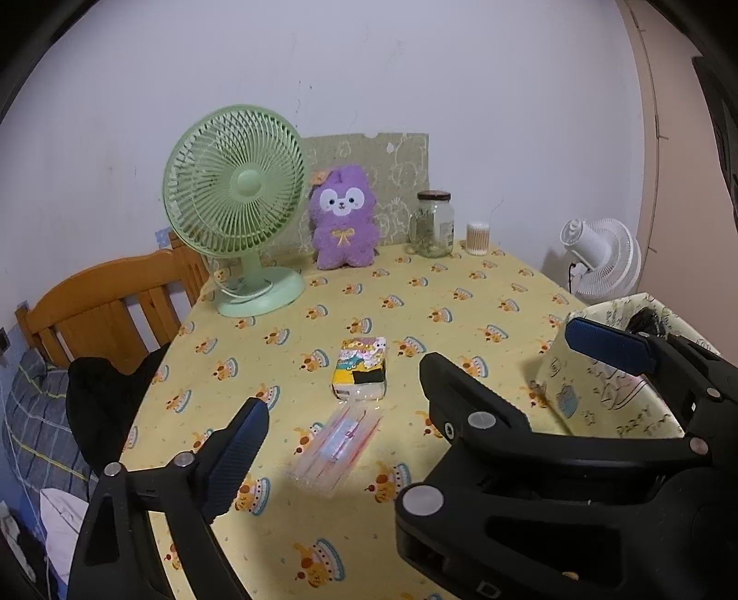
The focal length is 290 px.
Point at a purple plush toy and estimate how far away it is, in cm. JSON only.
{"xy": [342, 205], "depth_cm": 52.5}
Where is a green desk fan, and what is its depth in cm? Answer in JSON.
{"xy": [234, 176], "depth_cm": 28.8}
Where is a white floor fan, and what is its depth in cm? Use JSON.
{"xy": [603, 244], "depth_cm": 59.8}
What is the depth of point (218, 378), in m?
0.309
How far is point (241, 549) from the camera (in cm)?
14.5
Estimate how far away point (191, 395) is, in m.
0.285
